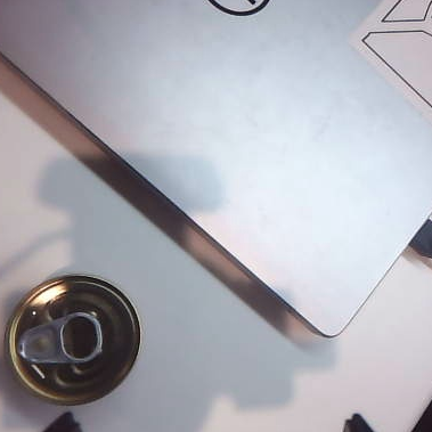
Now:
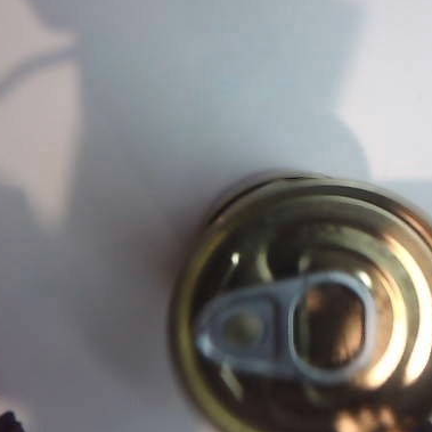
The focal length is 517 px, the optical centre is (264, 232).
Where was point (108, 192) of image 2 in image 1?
out of view
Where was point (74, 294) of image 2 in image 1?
out of view
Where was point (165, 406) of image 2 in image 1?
out of view
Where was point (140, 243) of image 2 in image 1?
out of view
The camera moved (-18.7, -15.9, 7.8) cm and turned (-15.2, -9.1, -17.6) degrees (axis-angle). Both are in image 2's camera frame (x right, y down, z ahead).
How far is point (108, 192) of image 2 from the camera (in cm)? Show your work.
Same point in image 1: out of view, so can't triangulate
Estimated depth ≈ 15.4 cm
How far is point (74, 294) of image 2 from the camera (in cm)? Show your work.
Same point in image 1: out of view, so can't triangulate
Estimated depth ≈ 16.0 cm
